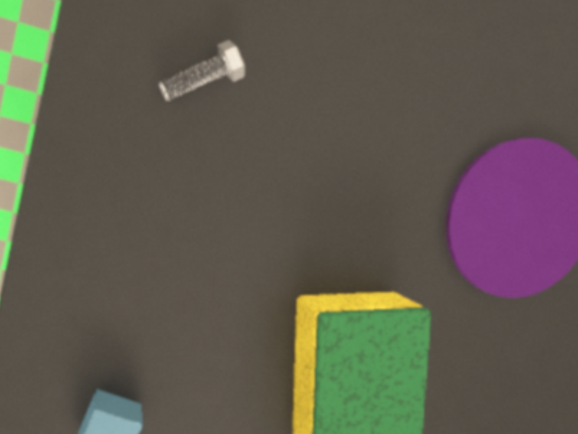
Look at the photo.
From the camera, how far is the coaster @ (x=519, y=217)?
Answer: 33.4cm
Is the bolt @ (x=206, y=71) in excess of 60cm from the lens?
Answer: no
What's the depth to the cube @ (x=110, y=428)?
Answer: 25.9cm
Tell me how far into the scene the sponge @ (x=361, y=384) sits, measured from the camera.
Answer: 28.0cm
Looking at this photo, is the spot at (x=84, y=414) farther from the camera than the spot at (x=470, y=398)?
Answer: no
